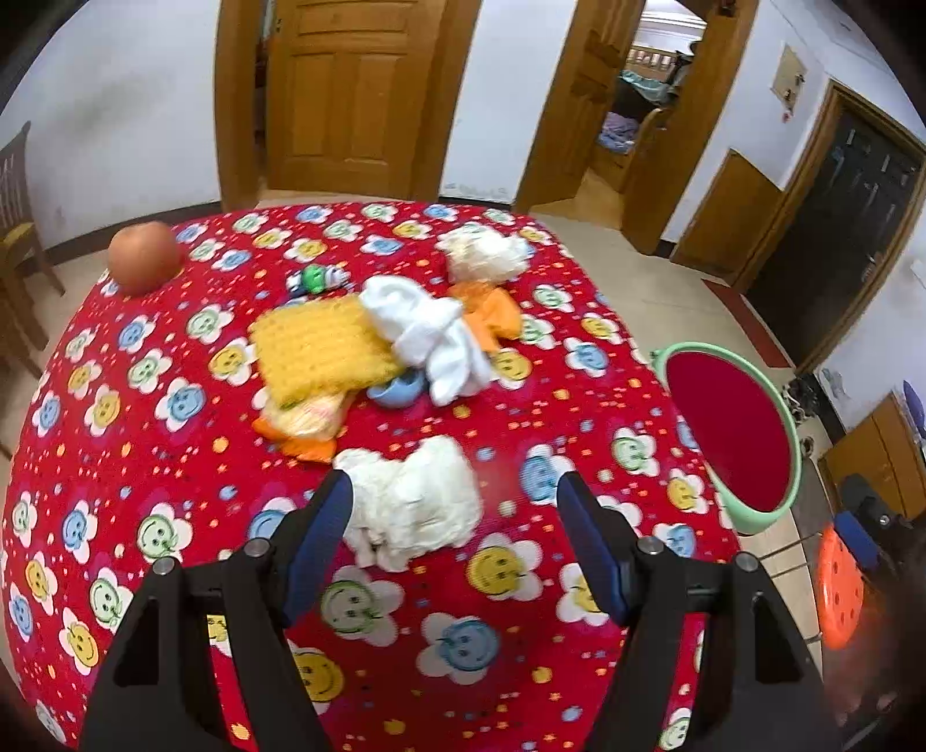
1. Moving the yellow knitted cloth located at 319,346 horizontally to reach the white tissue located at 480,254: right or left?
right
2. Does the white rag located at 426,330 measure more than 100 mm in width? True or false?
false
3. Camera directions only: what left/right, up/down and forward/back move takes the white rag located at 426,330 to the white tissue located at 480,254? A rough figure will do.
right 33 mm, up 68 mm, forward 70 mm
